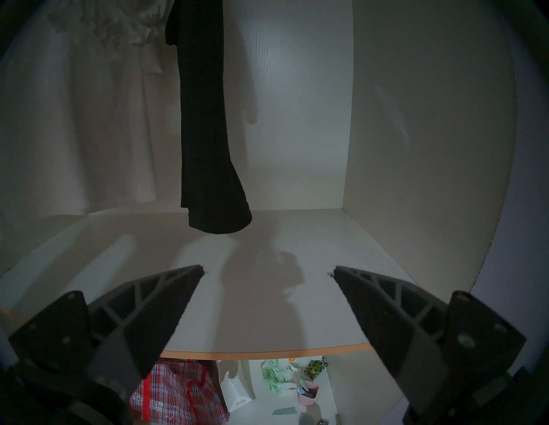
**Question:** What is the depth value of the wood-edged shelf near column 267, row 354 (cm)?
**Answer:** 26.8 cm

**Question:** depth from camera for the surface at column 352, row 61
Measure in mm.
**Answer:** 583 mm

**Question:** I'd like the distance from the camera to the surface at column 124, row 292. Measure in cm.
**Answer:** 7.0 cm

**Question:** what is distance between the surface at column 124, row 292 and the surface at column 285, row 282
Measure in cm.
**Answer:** 36.1 cm

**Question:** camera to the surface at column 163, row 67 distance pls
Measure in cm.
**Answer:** 55.8 cm

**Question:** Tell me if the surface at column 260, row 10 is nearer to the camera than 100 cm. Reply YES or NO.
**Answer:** YES

